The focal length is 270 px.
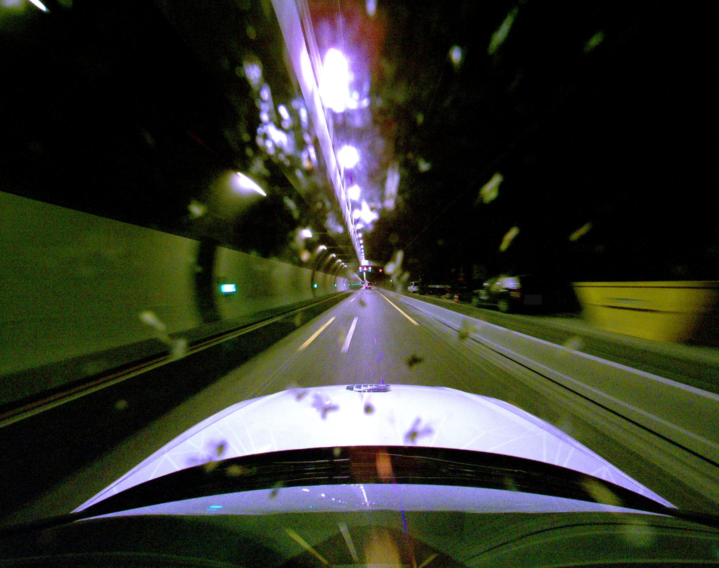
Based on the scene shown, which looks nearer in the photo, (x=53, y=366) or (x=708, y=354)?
(x=53, y=366)

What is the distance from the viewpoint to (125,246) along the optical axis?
678 cm

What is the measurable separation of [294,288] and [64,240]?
55.6 feet

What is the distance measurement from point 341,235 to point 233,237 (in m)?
10.9

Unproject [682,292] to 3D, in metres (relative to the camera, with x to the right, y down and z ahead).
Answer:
(7.28, 0.23, 6.16)

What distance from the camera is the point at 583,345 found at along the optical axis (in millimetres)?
6403

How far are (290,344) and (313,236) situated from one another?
15704mm

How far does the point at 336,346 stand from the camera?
6.81m

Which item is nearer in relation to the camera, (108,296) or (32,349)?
(32,349)

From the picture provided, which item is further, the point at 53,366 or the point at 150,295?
the point at 150,295

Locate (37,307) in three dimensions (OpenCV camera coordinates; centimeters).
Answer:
(-609, 47, 500)

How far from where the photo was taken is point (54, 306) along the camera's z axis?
5.28 metres

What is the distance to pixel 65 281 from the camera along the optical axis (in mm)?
5539

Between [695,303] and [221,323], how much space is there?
13451mm

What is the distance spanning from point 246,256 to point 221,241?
262cm

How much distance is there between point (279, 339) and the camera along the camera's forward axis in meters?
7.58

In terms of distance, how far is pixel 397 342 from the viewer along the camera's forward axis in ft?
22.9

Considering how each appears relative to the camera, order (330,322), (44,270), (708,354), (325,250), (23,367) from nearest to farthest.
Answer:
(23,367), (44,270), (708,354), (330,322), (325,250)

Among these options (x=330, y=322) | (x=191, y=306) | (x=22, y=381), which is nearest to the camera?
(x=22, y=381)

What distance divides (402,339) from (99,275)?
746 cm

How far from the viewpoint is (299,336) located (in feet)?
26.5

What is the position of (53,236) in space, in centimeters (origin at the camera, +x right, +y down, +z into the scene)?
(-606, -89, 525)

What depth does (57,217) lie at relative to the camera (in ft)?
17.2
